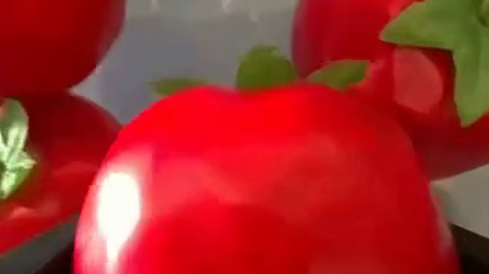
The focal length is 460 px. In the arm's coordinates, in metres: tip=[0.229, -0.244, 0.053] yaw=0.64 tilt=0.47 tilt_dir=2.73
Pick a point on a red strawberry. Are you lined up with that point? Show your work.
Red strawberry: pixel (268, 255)
Going straight down, the gripper lands at: (260, 235)
Offset right in the image ≈ 0.008 m
Offset up in the image ≈ 0.003 m
Image right, in the arm's axes = (cos(yaw), sin(yaw)) = (cos(0.64), sin(0.64)) = (0.802, 0.597)
Image up, in the arm's axes = (-sin(yaw), cos(yaw)) = (-0.597, 0.802)
Move = offset right × image right + offset up × image up = 0.008 × (0.802, 0.597) + 0.003 × (-0.597, 0.802) = (0.005, 0.007) m
New position = tip + move = (0.229, -0.244) + (0.005, 0.007) = (0.234, -0.237) m
Length of the move = √(0.005² + 0.007²) = 0.009 m
Lined up (within 0.02 m)? 0.009 < 0.02, so yes
